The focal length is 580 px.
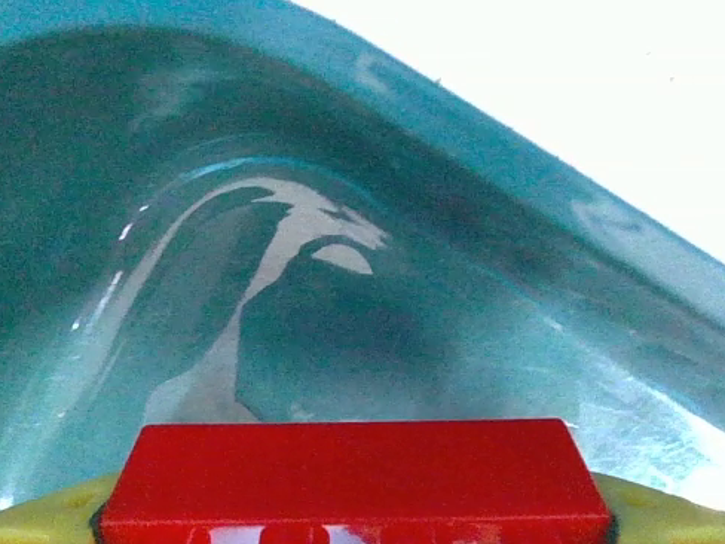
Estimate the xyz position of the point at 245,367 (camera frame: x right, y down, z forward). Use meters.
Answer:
(-0.026, 0.022, 0.131)

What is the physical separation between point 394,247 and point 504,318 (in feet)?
0.091

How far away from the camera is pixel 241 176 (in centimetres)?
12.4

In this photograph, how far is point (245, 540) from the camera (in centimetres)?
7.1

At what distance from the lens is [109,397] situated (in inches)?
5.27

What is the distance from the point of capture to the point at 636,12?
0.373ft

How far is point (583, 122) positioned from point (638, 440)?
69 millimetres

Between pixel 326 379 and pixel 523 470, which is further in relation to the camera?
pixel 326 379

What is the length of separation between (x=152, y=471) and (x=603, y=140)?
0.335 feet

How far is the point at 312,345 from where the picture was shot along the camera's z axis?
0.415ft

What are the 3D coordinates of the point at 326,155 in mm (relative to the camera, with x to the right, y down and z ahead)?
(-7, -22, 112)

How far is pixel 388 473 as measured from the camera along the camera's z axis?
0.252 feet

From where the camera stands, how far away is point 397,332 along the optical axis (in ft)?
0.408

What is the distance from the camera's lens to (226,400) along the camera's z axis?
133 mm

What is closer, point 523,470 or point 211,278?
point 523,470

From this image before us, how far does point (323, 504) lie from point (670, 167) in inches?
3.73

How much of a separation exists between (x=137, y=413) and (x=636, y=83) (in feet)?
0.425

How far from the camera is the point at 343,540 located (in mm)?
70

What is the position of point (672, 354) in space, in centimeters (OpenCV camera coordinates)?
(6.3, 1.7, 11.9)

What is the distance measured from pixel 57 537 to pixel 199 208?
7.3cm

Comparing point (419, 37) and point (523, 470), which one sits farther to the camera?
point (419, 37)
